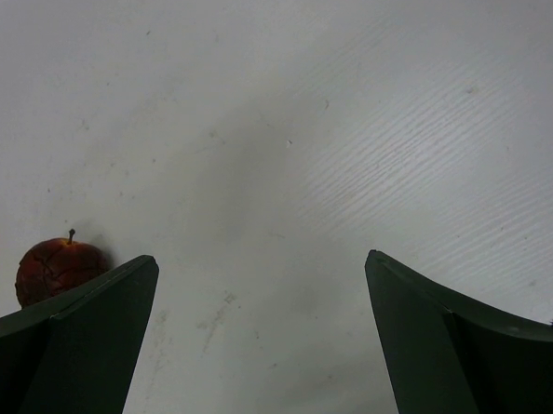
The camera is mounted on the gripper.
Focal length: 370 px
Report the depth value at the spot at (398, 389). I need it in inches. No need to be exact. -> 4
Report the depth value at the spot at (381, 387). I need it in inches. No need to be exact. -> 9
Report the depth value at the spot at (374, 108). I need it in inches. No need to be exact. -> 10
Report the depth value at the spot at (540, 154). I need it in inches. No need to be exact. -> 8
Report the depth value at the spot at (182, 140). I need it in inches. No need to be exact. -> 12
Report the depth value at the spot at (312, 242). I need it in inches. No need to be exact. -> 10
